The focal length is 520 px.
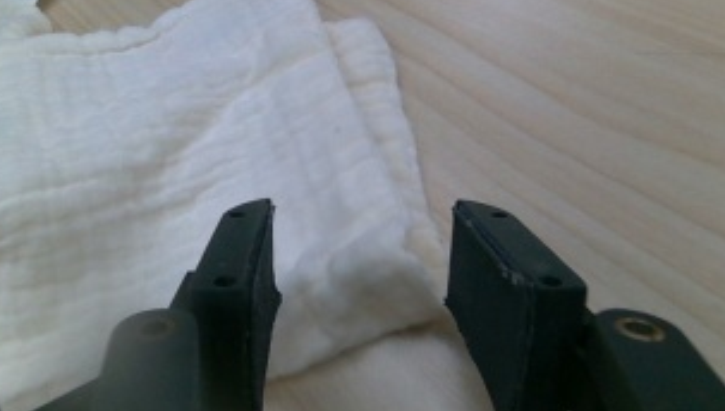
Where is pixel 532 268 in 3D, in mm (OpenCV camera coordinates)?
(24, 9, 75)

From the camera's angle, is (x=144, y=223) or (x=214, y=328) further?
(x=144, y=223)

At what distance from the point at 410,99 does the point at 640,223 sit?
0.230 feet

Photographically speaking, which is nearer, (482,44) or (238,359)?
(238,359)

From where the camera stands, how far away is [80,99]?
0.160 m

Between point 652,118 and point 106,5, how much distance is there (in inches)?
8.18

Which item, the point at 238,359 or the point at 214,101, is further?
the point at 214,101

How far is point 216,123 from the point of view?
0.159m

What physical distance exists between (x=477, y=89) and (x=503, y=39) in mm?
22

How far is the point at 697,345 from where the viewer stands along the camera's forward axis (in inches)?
4.42

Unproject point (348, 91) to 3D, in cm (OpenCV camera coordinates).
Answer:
(-0.5, -3.4, 15.4)

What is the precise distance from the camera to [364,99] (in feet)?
0.519

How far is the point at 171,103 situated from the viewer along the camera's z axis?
160 mm

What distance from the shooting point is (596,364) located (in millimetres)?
67

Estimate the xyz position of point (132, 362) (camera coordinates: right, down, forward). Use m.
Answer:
(-0.028, 0.019, 0.060)

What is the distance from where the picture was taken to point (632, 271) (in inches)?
4.81

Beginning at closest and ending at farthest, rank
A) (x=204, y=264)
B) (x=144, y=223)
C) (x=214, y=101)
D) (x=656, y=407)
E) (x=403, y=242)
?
(x=656, y=407), (x=204, y=264), (x=403, y=242), (x=144, y=223), (x=214, y=101)

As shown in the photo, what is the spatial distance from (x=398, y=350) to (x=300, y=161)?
2.14 inches

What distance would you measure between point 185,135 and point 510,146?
0.094 metres

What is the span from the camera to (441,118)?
154 millimetres

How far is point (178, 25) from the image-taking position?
18.8 cm

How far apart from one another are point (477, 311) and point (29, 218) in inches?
4.06

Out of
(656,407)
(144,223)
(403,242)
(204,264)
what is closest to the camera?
(656,407)
